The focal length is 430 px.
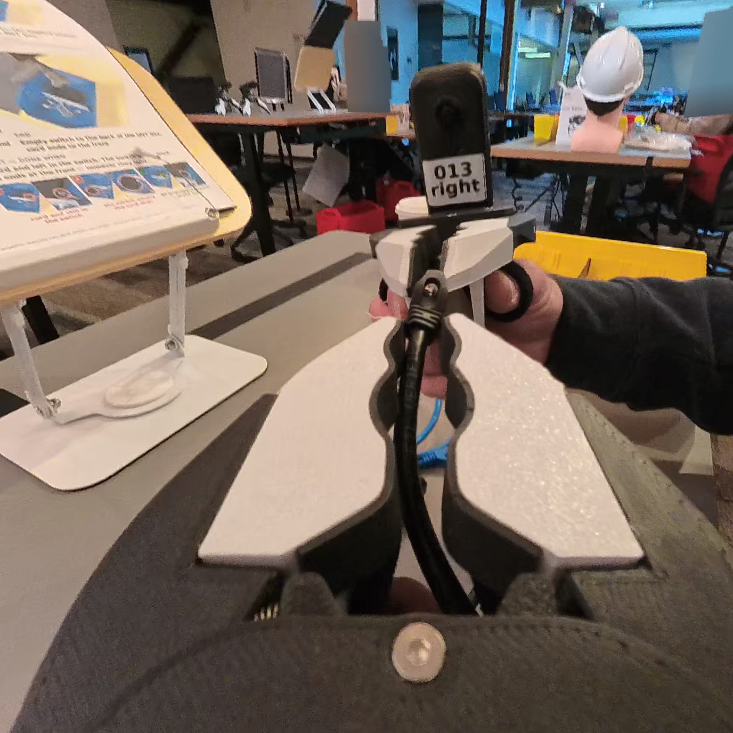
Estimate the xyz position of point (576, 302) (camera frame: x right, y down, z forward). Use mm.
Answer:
(149, -46, 278)

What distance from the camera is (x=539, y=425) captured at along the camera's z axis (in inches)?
3.22

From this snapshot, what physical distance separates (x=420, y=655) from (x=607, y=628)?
23 mm

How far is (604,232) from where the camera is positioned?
8.786 feet

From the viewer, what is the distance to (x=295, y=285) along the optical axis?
73.8cm

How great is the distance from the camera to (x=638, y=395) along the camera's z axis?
29.3 centimetres

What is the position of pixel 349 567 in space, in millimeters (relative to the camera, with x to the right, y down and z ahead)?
(-2, 32, 73)

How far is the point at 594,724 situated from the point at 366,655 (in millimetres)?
25

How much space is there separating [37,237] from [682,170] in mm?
1848

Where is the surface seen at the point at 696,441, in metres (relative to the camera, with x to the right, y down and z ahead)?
(0.309, 0.067, 0.360)

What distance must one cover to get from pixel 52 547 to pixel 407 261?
1.116 feet

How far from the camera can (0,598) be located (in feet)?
1.035

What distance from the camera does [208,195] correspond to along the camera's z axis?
1.523 ft

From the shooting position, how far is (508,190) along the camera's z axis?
15.291ft

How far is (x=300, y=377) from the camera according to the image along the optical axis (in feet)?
0.335

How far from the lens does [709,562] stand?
5.6 centimetres
